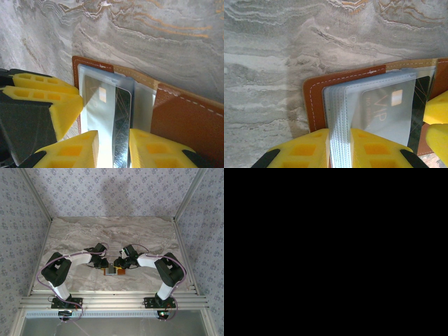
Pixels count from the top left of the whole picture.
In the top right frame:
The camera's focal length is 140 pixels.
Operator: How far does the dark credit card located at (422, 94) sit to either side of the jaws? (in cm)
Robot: right: 6.1 centimeters
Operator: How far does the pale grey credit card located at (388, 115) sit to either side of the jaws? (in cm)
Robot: right: 3.4 centimeters
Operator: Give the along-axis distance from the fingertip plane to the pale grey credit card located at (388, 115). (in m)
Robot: 0.009 meters
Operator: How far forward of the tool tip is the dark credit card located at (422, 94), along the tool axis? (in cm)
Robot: 2.1 centimeters
